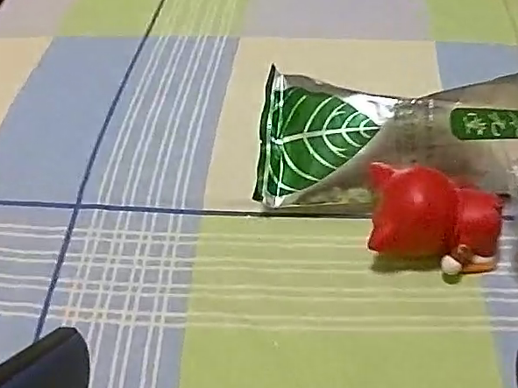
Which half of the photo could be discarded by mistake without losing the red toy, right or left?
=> left
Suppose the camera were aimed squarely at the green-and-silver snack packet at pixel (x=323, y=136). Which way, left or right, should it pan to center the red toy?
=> right
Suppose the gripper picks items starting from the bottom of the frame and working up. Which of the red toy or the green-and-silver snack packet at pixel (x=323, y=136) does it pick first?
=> the red toy
